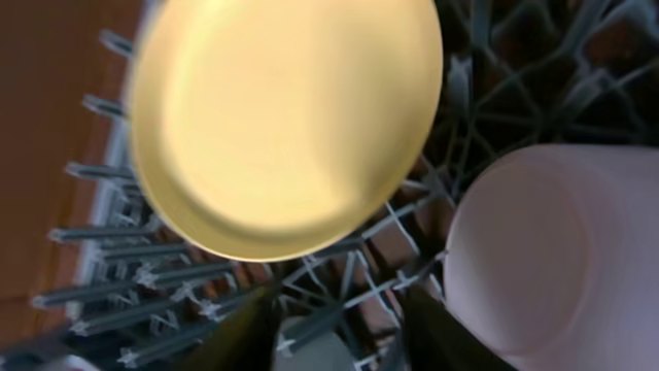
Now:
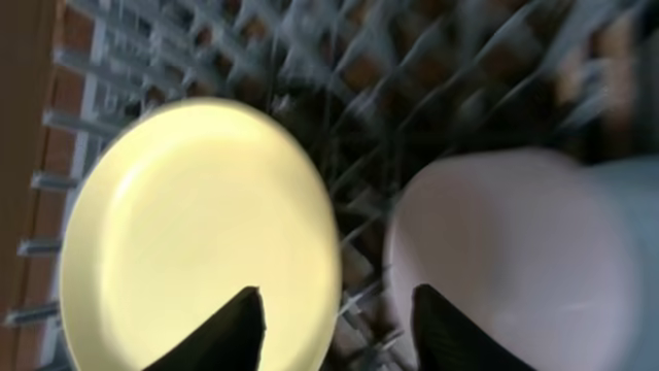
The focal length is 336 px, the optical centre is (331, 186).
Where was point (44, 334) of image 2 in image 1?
[86, 252]
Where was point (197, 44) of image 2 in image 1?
out of view
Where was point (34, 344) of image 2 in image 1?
[73, 262]
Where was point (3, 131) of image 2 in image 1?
[64, 52]
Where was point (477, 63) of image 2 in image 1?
[582, 43]
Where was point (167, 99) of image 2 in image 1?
hidden
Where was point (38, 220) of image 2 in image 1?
[87, 145]
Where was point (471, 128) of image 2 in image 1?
[560, 116]
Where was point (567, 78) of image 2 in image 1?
out of view
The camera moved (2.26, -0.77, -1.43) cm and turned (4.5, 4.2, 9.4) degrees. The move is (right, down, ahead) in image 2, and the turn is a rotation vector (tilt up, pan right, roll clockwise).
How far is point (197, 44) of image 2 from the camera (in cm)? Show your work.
Same point in image 1: out of view, so can't triangulate
Estimated depth ≈ 33.3 cm
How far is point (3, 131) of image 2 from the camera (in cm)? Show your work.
Same point in image 1: (64, 52)
Lens distortion: small
Without the rotation = (64, 52) rotated by (-4.5, -4.2, -9.4) degrees = (11, 123)
Shift in x = 11 - 3 = 8 px, too small to triangulate
Estimated depth ≈ 38.1 cm
